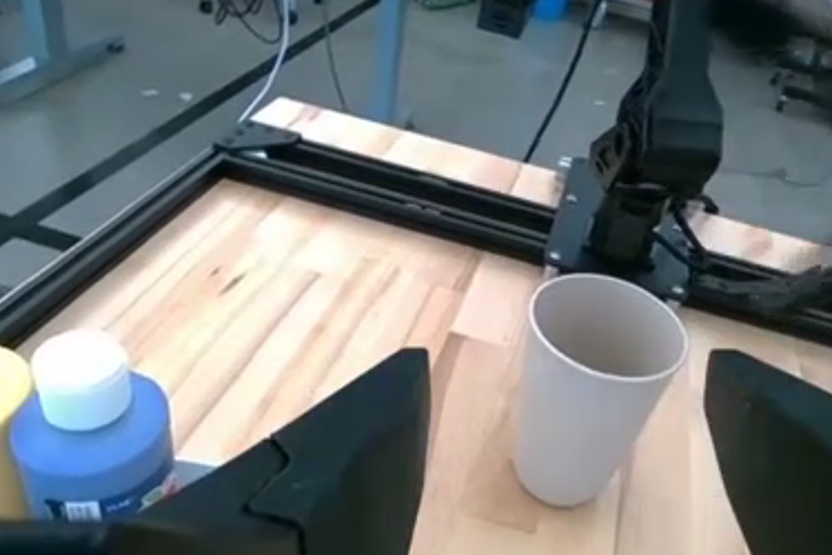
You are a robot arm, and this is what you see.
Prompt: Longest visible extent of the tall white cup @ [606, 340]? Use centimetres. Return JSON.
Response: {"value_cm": 12.5}

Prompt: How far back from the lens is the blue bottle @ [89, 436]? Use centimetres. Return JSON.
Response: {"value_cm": 23.7}

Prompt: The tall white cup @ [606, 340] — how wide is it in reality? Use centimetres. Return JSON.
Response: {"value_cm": 7.1}

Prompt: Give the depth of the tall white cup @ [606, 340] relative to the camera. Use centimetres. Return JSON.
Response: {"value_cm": 40.7}

